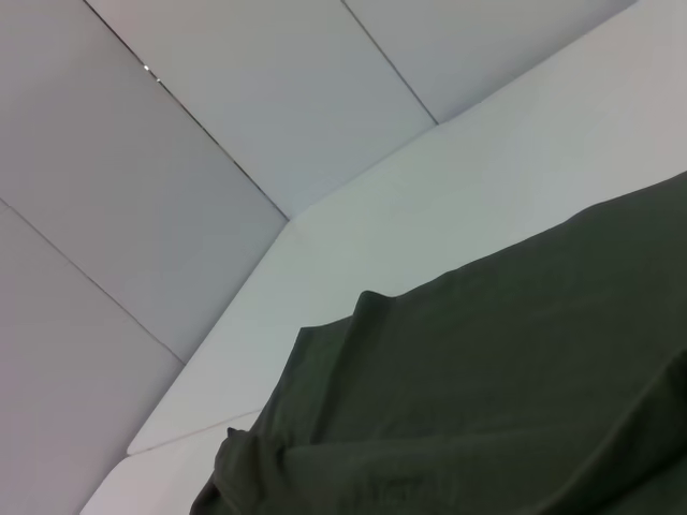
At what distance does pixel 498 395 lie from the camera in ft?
1.405

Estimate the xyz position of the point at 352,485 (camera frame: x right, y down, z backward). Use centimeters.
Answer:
(0.2, 16.1, -46.4)

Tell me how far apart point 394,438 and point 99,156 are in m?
0.839

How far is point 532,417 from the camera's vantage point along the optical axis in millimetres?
388

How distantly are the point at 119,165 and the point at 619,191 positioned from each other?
0.870 metres

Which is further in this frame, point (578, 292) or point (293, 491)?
point (293, 491)

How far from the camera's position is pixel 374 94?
3.591 feet

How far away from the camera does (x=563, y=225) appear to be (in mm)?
537

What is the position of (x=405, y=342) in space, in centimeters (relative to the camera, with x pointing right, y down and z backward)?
(4.9, 7.4, -57.7)

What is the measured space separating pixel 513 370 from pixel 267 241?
91.5cm

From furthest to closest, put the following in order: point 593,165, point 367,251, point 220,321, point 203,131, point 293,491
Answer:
point 203,131, point 220,321, point 367,251, point 593,165, point 293,491

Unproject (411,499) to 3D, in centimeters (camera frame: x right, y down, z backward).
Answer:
(3.9, 15.0, -40.7)

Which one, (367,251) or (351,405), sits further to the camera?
(367,251)

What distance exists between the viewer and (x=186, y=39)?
1161 mm

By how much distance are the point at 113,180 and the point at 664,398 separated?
1.003 m

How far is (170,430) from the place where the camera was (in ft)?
2.874

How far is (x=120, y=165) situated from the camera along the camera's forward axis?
1131 millimetres

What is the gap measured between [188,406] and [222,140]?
0.583m

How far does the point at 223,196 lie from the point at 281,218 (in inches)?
5.49

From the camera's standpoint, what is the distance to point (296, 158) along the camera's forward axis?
4.084 feet

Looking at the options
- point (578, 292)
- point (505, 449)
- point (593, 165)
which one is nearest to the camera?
point (505, 449)

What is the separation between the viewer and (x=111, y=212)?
3.573 ft
